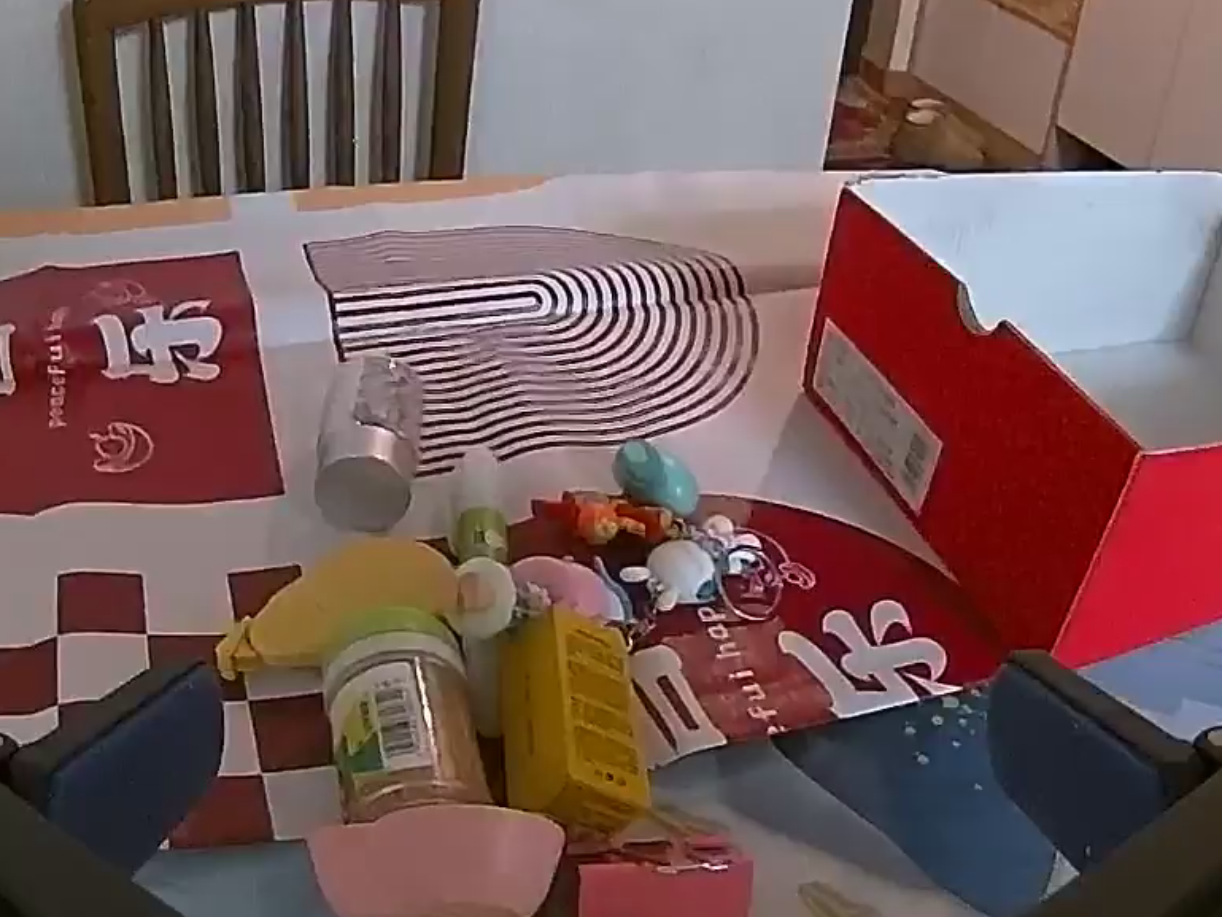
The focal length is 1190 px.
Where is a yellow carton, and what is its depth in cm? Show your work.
Position in the image: (569, 722)
Endpoints: (503, 732), (640, 719)
Size in the image = sqrt((640 - 503)**2 + (732 - 719)**2) = 138 px
True size ~ 4.3 cm
Distance = focal length * true size / size in the image = 1190 * 4.3 / 138 = 37.1 cm
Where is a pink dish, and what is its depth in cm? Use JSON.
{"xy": [439, 868], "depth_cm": 29.4}
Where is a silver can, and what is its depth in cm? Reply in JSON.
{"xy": [367, 444], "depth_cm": 45.3}
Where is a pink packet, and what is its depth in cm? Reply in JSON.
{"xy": [677, 889], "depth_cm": 31.7}
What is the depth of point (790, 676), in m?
0.417
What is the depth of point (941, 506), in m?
0.482
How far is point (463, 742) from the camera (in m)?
0.332
